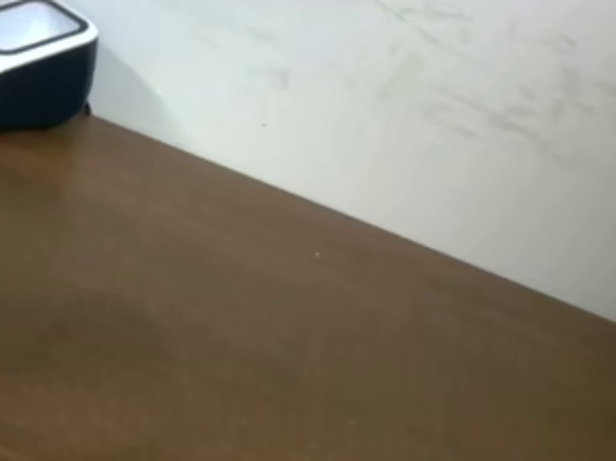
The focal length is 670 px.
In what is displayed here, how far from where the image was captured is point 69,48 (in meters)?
0.527

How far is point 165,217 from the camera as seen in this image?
510 millimetres

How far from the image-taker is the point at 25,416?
0.981 feet

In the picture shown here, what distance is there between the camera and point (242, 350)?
15.81 inches

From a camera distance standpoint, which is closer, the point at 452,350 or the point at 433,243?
the point at 452,350

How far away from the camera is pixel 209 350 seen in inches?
15.35

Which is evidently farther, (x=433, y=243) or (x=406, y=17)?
(x=433, y=243)

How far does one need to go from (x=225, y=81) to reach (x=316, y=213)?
5.67 inches

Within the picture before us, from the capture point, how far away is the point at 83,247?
0.435 m

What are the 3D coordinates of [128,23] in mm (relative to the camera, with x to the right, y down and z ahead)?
(-160, -183, 596)

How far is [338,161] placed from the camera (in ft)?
2.046

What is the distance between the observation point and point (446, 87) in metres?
0.588

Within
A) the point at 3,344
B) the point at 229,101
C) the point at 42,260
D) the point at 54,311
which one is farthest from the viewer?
the point at 229,101

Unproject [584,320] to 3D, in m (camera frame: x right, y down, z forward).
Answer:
(0.259, 0.085, 0.632)

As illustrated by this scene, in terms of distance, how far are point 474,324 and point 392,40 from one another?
248 millimetres

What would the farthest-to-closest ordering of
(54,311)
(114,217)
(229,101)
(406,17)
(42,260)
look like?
1. (229,101)
2. (406,17)
3. (114,217)
4. (42,260)
5. (54,311)

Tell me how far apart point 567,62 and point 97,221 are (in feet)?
1.315

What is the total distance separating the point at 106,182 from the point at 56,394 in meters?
0.240

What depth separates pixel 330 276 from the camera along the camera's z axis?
523mm

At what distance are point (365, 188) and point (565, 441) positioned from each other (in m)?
0.284

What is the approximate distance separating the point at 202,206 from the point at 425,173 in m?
0.209

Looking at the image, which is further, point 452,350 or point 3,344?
point 452,350

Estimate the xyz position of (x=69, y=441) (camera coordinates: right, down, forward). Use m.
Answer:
(-0.109, 0.096, 0.296)
